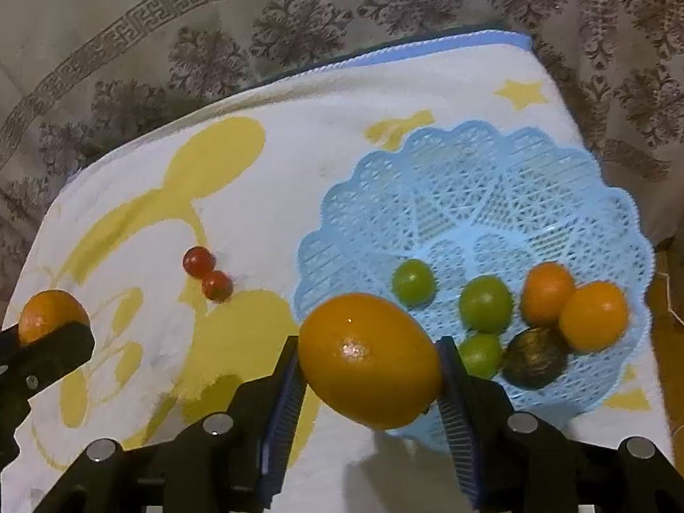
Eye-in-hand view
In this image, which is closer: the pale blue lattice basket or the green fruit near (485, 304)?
green fruit
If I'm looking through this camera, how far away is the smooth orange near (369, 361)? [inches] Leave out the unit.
3.9
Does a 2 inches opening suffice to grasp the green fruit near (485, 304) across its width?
yes
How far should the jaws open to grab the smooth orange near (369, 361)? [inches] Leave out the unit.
1.6
